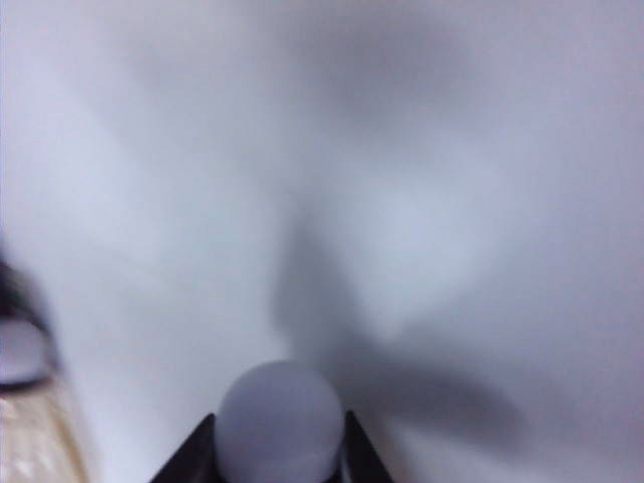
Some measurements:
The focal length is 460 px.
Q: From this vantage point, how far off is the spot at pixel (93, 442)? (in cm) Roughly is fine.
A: That's 20 cm.
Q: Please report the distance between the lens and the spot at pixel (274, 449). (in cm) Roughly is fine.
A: Roughly 8 cm.
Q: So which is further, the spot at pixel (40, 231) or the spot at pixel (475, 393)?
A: The spot at pixel (40, 231) lies farther out.
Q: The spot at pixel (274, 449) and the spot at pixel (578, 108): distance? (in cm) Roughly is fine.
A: Roughly 8 cm in a straight line.
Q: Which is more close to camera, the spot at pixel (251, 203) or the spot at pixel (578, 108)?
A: Looks like the spot at pixel (578, 108).
